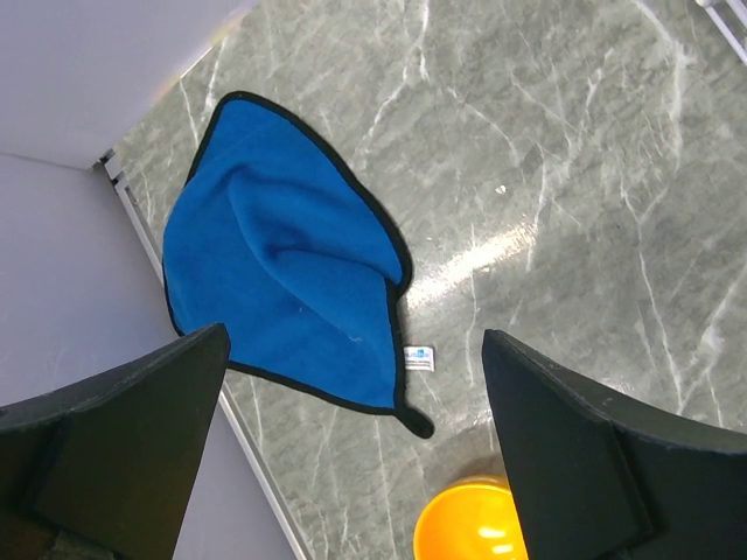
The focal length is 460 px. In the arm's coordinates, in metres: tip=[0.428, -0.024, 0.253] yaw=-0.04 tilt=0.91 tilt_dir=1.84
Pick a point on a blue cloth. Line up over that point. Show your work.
Blue cloth: at (284, 253)
Going straight down, the gripper lands at: (473, 297)
Gap right in the image ~ -0.153 m
Gap up in the image ~ 0.034 m
Image right, in the arm's axes = (cos(yaw), sin(yaw)) = (cos(-0.04), sin(-0.04)) = (0.999, -0.040)
Image up, in the arm's axes = (-sin(yaw), cos(yaw)) = (0.040, 0.999)
Move = gap right * image right + gap up * image up = -0.153 * (0.999, -0.040) + 0.034 * (0.040, 0.999) = (-0.151, 0.040) m
Target = tip + move = (0.428, -0.024) + (-0.151, 0.040) = (0.277, 0.016) m
Distance to move = sqrt((-0.151)**2 + 0.040**2) = 0.156 m
Lined up before moving (within 0.02 m)? 0.156 >= 0.02, so no
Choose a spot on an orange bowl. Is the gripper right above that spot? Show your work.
Orange bowl: at (470, 522)
Going straight down, the gripper lands at: (473, 297)
Gap right in the image ~ 0.005 m
Gap up in the image ~ -0.178 m
Image right, in the arm's axes = (cos(yaw), sin(yaw)) = (cos(-0.04), sin(-0.04)) = (0.999, -0.040)
Image up, in the arm's axes = (-sin(yaw), cos(yaw)) = (0.040, 0.999)
Move = gap right * image right + gap up * image up = 0.005 * (0.999, -0.040) + (-0.178) * (0.040, 0.999) = (-0.002, -0.178) m
Target = tip + move = (0.428, -0.024) + (-0.002, -0.178) = (0.426, -0.202) m
Distance to move = sqrt((-0.002)**2 + (-0.178)**2) = 0.178 m
Lined up (within 0.02 m)? 0.178 >= 0.02, so no
